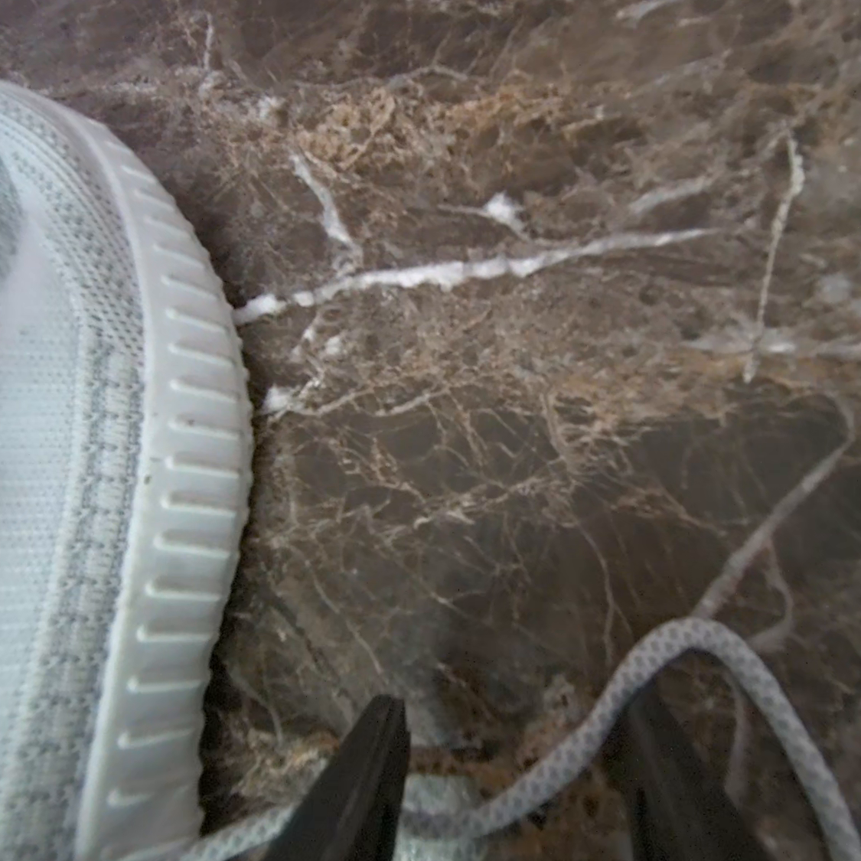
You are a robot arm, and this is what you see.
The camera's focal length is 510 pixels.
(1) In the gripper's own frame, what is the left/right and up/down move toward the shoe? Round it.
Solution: To line the gripper up with the shoe, it should move 9 cm to the left and 3 cm up.
